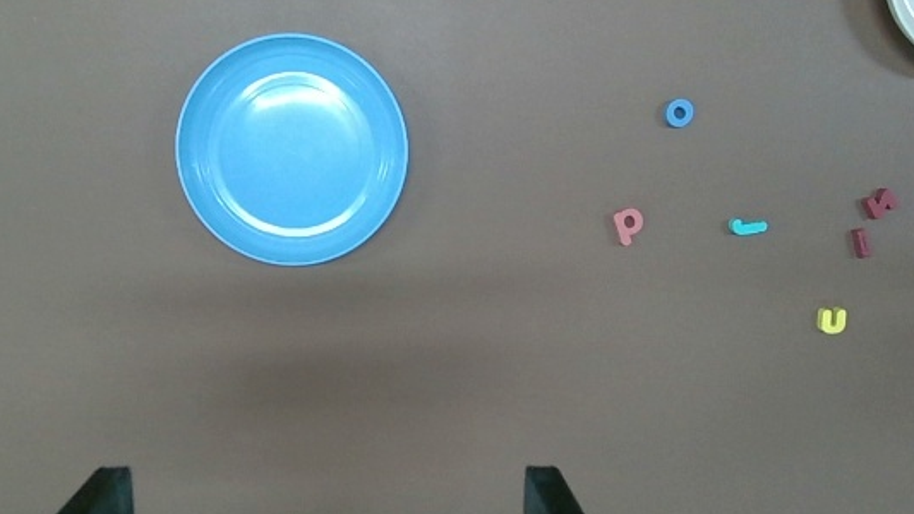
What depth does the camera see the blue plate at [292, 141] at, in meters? 0.584 m
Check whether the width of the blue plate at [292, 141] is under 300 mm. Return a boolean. true
